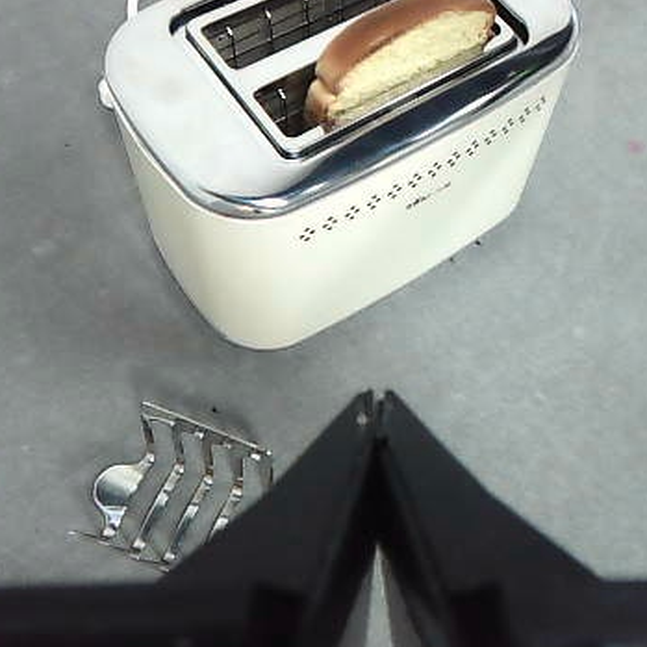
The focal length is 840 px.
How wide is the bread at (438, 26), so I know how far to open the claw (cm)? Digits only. 4
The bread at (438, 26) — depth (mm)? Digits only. 411
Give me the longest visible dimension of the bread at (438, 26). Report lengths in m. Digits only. 0.10
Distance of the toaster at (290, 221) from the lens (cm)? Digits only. 40
